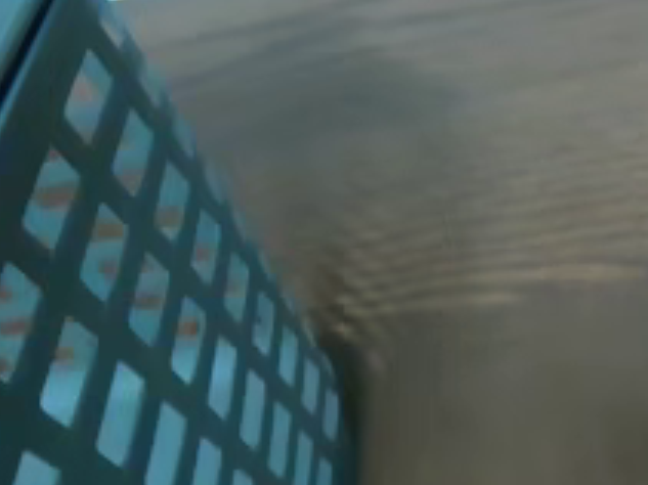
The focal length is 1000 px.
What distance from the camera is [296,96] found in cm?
65.2

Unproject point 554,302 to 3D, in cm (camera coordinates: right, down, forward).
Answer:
(11.0, 2.9, 46.8)

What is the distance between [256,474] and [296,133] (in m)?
0.313

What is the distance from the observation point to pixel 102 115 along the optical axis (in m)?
0.292

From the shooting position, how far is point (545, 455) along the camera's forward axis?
0.424 m

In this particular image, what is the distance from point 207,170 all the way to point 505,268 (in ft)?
0.626

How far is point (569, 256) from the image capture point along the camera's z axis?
47.9cm

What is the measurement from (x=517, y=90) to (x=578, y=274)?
0.141 meters

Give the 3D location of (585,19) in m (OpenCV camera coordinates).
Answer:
(0.155, -0.133, 0.576)

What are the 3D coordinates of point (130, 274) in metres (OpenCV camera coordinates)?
(-0.051, 0.009, 0.295)

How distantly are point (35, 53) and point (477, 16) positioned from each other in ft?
1.379

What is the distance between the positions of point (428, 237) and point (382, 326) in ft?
0.182

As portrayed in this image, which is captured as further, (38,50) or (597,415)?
(597,415)

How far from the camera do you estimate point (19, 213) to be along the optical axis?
0.792ft

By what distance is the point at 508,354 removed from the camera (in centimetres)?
46.4

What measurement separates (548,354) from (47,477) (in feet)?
0.831

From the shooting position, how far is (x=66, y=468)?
0.255 meters

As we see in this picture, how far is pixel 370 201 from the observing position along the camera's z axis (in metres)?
0.566

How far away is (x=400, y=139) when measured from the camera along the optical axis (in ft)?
1.918
